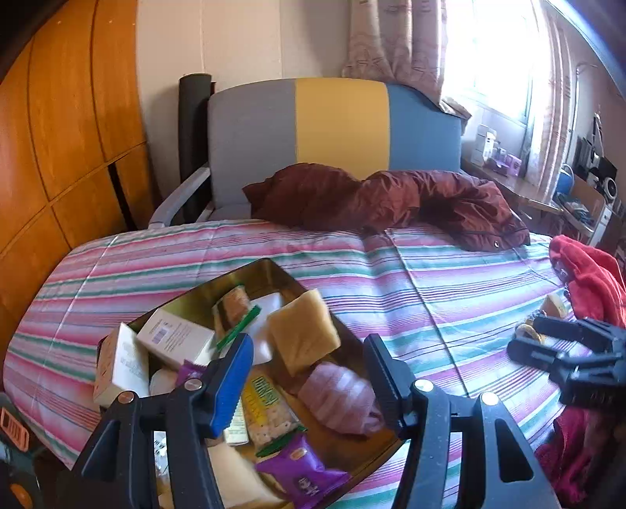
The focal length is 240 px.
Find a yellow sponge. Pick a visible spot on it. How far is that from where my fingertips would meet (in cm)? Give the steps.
Where the fingertips would meet: pixel (307, 336), depth ≈ 13.1 cm
Yellow sponge: pixel (303, 331), depth ≈ 21.8 cm
Forward = object depth − fingertip depth = 21.8 − 13.1 = 8.7 cm
Right of the fingertips ≈ -0.4 cm
Down from the fingertips ≈ 1.8 cm
Straight-line distance = √(forward² + right² + down²) = √(8.7² + (-0.4)² + 1.8²) = 8.9 cm
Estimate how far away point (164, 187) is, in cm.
120.4
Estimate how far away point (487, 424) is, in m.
0.05
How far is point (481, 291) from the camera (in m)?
0.34
